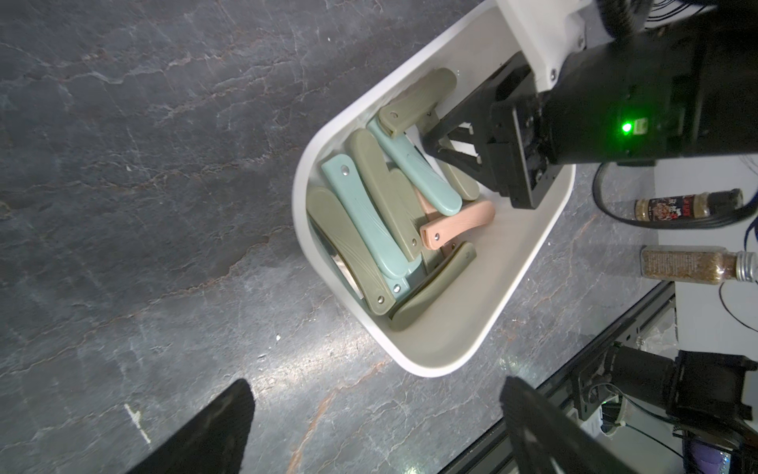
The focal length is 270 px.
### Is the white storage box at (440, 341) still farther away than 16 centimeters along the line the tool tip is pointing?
no

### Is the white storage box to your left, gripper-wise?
no

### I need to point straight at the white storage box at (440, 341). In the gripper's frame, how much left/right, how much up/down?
right: 4.7 centimeters and down: 5.9 centimeters

